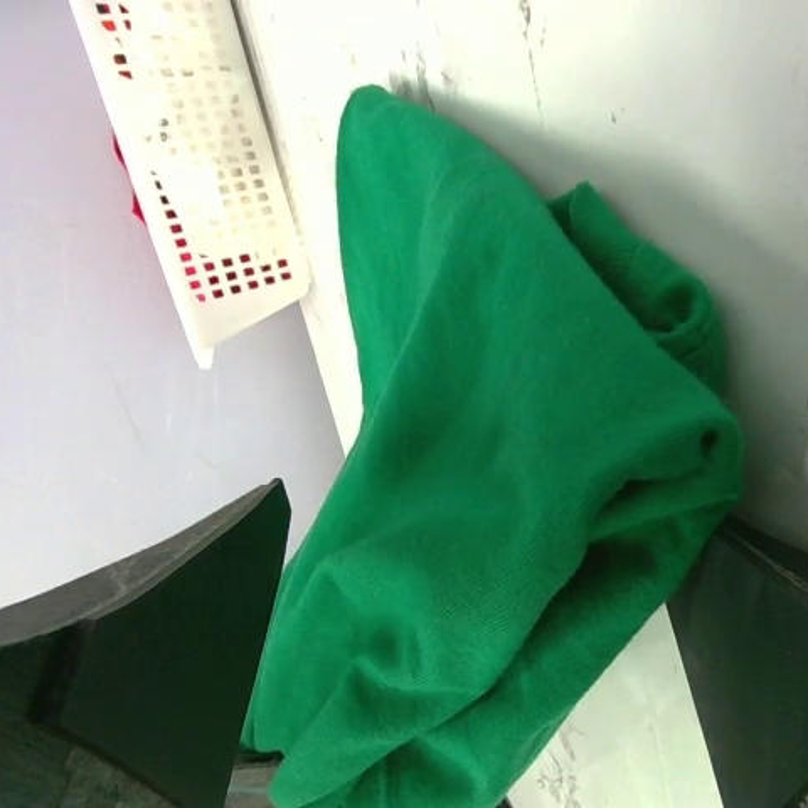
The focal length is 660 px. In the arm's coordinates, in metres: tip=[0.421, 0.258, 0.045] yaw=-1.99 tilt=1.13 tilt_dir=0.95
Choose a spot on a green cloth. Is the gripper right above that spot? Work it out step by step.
Green cloth: at (539, 478)
Going straight down, the gripper lands at: (469, 497)
Error right in the picture ≈ 0.027 m
Error up in the picture ≈ 0.030 m
Picture right, in the arm's axes = (cos(yaw), sin(yaw)) = (cos(-1.99), sin(-1.99)) = (-0.407, -0.913)
Picture up, in the arm's axes = (-sin(yaw), cos(yaw)) = (0.913, -0.407)
Move = error right × picture right + error up × picture up = 0.027 × (-0.407, -0.913) + 0.030 × (0.913, -0.407) = (0.016, -0.037) m
Goal = tip + move = (0.421, 0.258) + (0.016, -0.037) = (0.437, 0.221) m
Length of the move = √(0.016² + (-0.037)²) = 0.040 m
Lined up (within 0.02 m)? 0.040 ≥ 0.02, so no
